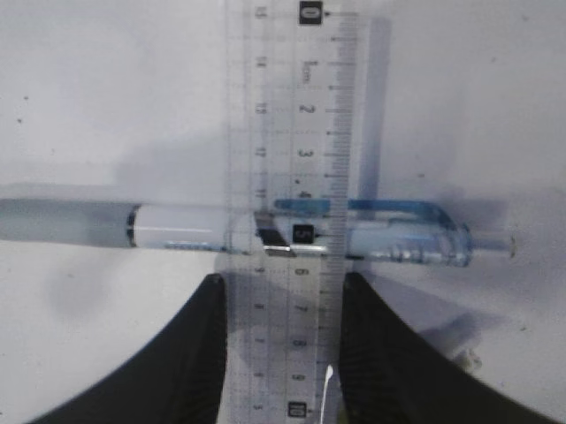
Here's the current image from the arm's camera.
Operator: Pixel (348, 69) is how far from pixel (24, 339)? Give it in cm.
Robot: Around 12.4 cm.
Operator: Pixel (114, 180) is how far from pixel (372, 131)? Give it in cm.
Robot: Around 7.0 cm.
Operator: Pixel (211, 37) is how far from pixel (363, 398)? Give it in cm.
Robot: Around 9.0 cm.
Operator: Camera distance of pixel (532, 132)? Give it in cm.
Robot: About 10.7 cm from the camera.
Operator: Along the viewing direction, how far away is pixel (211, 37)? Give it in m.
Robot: 0.107 m, roughly.
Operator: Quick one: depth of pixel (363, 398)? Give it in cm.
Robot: That's 9.1 cm.
